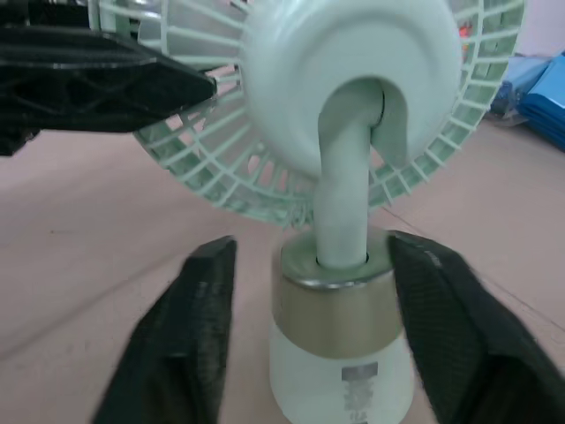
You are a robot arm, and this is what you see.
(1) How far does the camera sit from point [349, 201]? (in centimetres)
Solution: 11.0 centimetres
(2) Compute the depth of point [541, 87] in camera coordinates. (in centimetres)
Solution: 32.9 centimetres
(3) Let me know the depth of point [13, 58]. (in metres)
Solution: 0.078 metres
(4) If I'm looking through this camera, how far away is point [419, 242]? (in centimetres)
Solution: 8.8 centimetres
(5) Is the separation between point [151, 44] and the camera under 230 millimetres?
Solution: Yes
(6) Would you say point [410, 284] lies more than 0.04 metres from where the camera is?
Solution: Yes
